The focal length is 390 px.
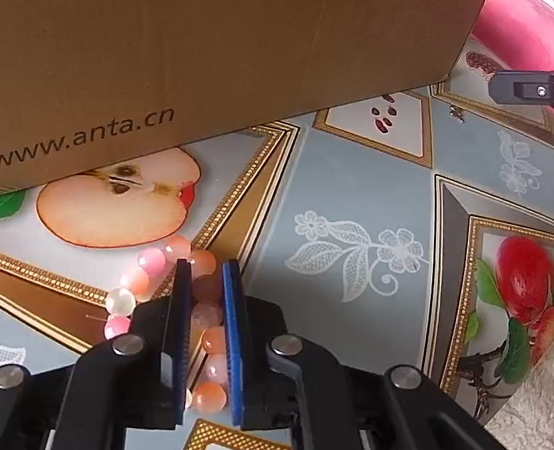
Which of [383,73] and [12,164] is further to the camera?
[383,73]

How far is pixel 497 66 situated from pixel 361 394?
0.313 metres

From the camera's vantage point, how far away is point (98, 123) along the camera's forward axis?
0.131m

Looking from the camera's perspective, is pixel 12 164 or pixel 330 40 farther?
pixel 330 40

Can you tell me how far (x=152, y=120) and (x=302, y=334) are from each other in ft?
0.328

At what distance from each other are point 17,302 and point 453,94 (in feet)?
0.906

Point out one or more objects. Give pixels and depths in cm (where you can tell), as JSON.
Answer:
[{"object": "bead bracelet", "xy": [207, 316]}, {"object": "tablecloth", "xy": [362, 181], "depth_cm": 17.5}, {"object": "cardboard box", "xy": [180, 17], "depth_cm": 11.1}]

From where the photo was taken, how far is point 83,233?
0.435 ft

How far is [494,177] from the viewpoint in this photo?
19.8cm

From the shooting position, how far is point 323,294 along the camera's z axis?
14.0cm

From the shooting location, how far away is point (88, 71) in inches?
4.31

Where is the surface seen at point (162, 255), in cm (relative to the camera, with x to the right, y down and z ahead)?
(-4.0, 1.1, 13.2)

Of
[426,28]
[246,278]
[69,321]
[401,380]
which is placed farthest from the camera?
[426,28]

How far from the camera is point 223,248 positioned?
14.3 centimetres

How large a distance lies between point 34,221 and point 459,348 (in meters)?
0.175

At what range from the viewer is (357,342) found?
0.132 m

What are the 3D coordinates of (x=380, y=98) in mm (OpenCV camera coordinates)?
(64, -73, 217)

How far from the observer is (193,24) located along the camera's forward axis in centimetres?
11.6
